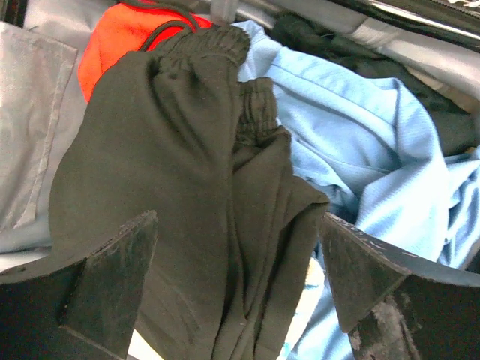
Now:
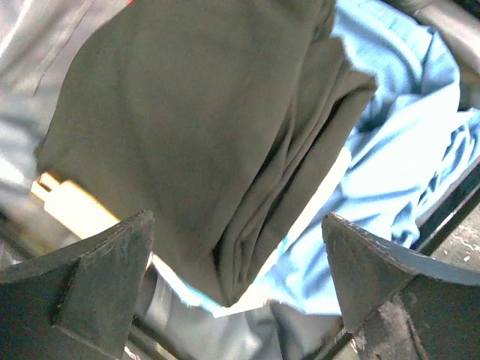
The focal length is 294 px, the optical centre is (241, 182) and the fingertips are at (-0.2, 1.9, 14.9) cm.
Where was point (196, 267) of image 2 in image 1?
out of view
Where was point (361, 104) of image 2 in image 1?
[317, 220]
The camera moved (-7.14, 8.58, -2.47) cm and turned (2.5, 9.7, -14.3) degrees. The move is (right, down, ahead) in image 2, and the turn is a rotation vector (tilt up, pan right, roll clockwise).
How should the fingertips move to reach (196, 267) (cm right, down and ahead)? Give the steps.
Same point in image 1: out of view, so can't triangulate
Estimated depth ≈ 21.8 cm
Right of the camera = (x - centre x) × depth / focal length = (196 - 241) × 21.8 / 294 = -3.3 cm
Down from the camera = (y - centre y) × depth / focal length = (267 - 182) × 21.8 / 294 = 6.3 cm
Offset = (right, down, depth) - fingertips = (-3.3, 6.3, 21.8) - (-0.2, 1.9, 14.9) = (-3.1, 4.4, 6.9) cm
Would closing now pinch that exact spot? no
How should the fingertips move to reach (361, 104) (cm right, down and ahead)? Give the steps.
Same point in image 1: (317, 220)
Lens distortion: small
With the camera's turn undone = (317, 220) rotated by (-2.5, -9.7, 14.3) degrees = (254, 243)
Disparity in y = 243 - 104 = 139 px
Pixels from centre = 243 - 182 = 61 px
Depth = (focal length × move down - pixels from centre × move ahead) / disparity = (294 × 8.58 - 61 × (-2.47)) / 139 = (2522.52 - (-150.67)) / 139 = 2673.19 / 139 = 19.2 cm
Right of the camera = (x - centre x) × depth / focal length = (361 - 241) × 19.2 / 294 = 7.8 cm
Down from the camera = (y - centre y) × depth / focal length = (104 - 182) × 19.2 / 294 = -5.1 cm
Offset = (right, down, depth) - fingertips = (7.8, -5.1, 19.2) - (-0.2, 1.9, 14.9) = (8.0, -7.0, 4.3) cm
Would closing now pinch that exact spot? no
